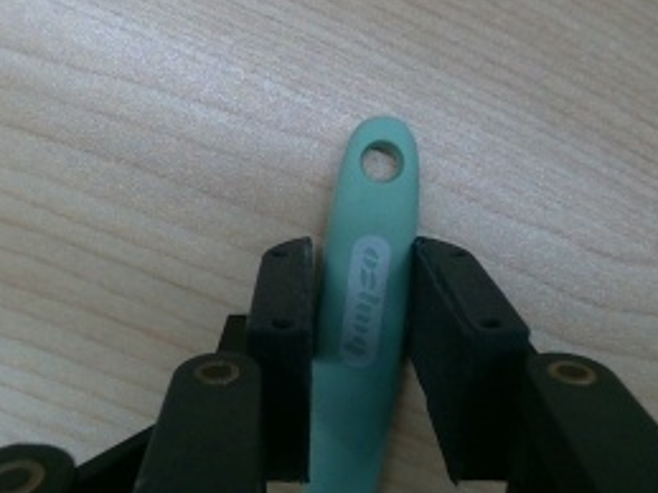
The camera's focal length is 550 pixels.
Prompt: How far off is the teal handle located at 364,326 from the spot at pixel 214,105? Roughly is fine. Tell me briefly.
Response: Roughly 5 centimetres.

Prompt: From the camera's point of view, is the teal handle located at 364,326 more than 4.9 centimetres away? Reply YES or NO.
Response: YES

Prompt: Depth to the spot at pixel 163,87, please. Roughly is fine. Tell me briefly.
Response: Maybe 11 centimetres.

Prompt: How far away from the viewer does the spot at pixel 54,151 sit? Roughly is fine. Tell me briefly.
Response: Depth: 11 centimetres.

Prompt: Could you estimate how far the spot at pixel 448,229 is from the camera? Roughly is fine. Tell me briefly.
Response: Somewhere near 11 centimetres.

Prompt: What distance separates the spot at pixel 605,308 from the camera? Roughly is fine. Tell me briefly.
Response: I'd say 11 centimetres.

